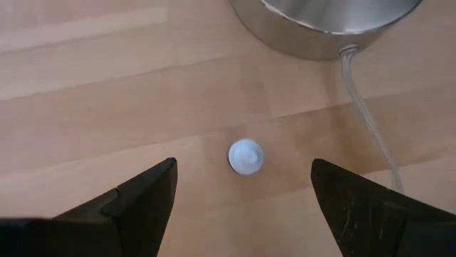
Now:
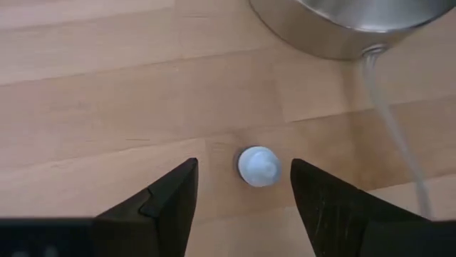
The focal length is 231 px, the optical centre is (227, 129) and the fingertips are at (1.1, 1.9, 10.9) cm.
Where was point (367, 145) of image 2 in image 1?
[348, 136]
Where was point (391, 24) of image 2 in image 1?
[366, 25]
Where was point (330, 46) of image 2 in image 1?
[310, 48]
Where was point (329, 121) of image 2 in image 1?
[311, 115]
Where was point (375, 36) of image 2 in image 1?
[350, 38]
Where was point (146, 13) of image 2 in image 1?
[143, 28]
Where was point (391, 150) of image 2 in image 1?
[369, 139]
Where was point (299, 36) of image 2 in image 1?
[282, 42]
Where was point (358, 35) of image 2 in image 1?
[335, 38]
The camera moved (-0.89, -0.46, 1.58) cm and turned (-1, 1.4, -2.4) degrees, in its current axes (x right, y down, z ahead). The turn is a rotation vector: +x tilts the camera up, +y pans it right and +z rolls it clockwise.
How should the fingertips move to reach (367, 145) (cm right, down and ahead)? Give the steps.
Match in image 1: (348, 136)
Lens distortion: small
Without the rotation = (348, 136) rotated by (1, -1.4, 2.4) degrees = (341, 137)
Shift in x = 341 - 367 = -26 px
Pixels from centre = 341 - 227 = 114 px
Depth = (focal length * move right - pixels from centre * move ahead) / shift = (231 * (-0.89) - 114 * 1.58) / (-26) = (-205.59 - 180.12) / (-26) = -385.71 / (-26) = 14.8 cm
Right of the camera = (x - centre x) * depth / focal length = (367 - 227) * 14.8 / 231 = 9.0 cm
Down from the camera = (y - centre y) * depth / focal length = (145 - 129) * 14.8 / 231 = 1.0 cm
From the fingertips = (right, down, depth) - fingertips = (9.0, 1.0, 14.8) - (1.1, 1.9, 10.9) = (7.9, -0.9, 3.9) cm
Between the fingers? no
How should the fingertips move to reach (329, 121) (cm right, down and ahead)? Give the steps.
Match in image 1: (311, 115)
Lens distortion: small
Without the rotation = (311, 115) rotated by (1, -1.4, 2.4) degrees = (305, 114)
Shift in x = 305 - 329 = -24 px
Pixels from centre = 305 - 227 = 78 px
Depth = (focal length * move right - pixels from centre * move ahead) / shift = (231 * (-0.89) - 78 * 1.58) / (-24) = (-205.59 - 123.24) / (-24) = -328.83 / (-24) = 13.7 cm
Right of the camera = (x - centre x) * depth / focal length = (329 - 227) * 13.7 / 231 = 6.0 cm
Down from the camera = (y - centre y) * depth / focal length = (121 - 129) * 13.7 / 231 = -0.5 cm
From the fingertips = (right, down, depth) - fingertips = (6.0, -0.5, 13.7) - (1.1, 1.9, 10.9) = (4.9, -2.4, 2.8) cm
Between the fingers? no
